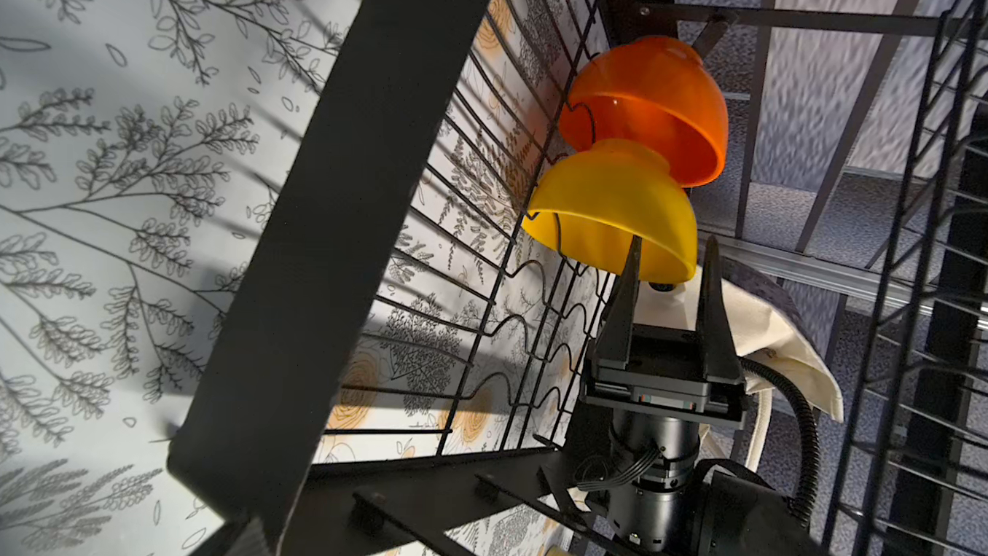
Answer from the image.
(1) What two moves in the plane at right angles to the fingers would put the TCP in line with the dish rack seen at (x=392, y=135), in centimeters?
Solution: left by 2.9 cm, then up by 5.4 cm
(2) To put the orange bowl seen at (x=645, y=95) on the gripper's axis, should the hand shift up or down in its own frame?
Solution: up
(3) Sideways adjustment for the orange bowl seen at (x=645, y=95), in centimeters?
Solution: right by 7.8 cm
